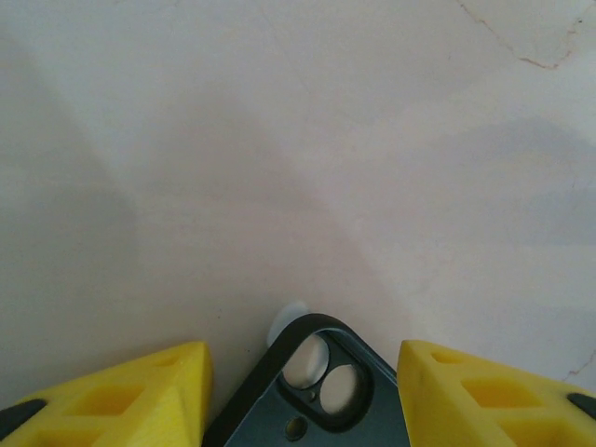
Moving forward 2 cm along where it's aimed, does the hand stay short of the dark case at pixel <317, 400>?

no

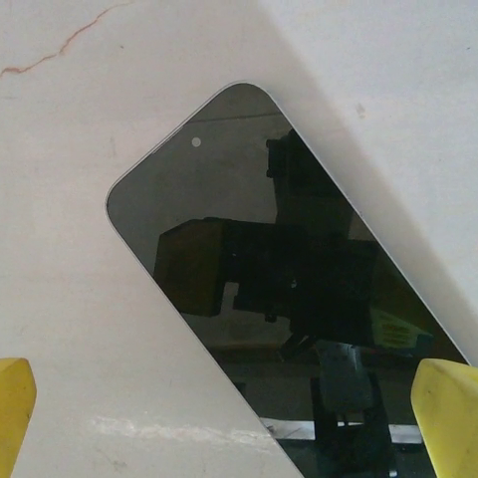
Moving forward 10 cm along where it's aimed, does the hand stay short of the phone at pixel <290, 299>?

no

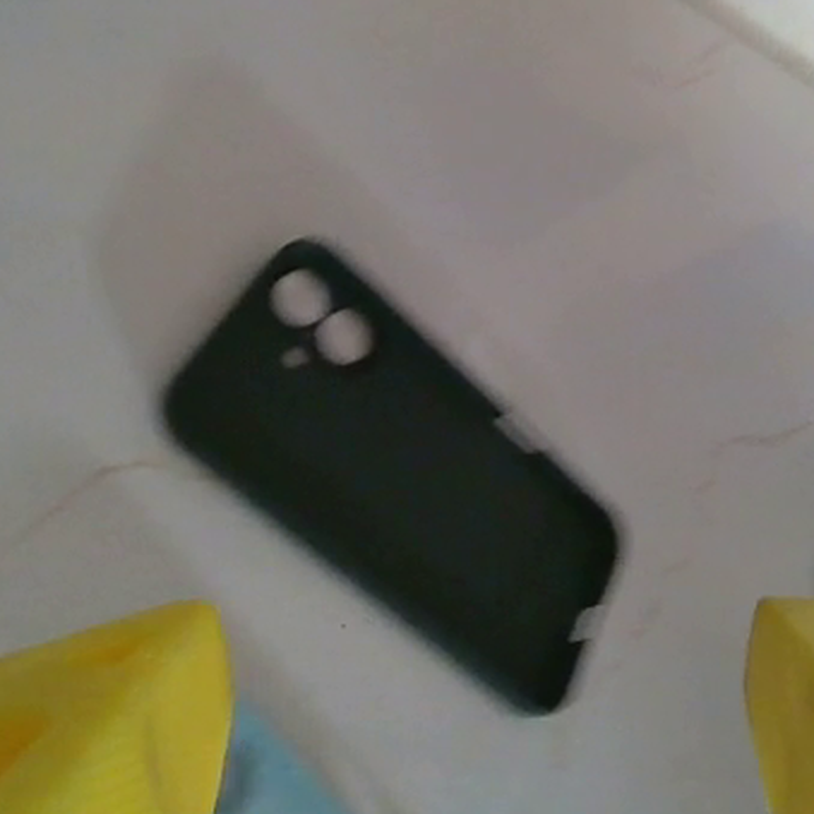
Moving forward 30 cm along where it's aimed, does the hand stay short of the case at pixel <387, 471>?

no

